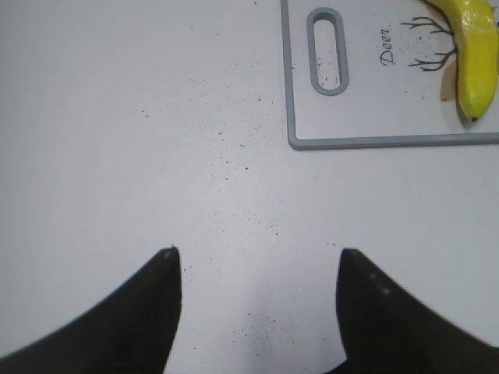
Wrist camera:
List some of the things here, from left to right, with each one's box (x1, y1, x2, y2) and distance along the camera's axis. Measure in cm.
1. white cutting board: [288, 0, 499, 139]; 40.3 cm
2. yellow banana: [428, 0, 499, 122]; 38.9 cm

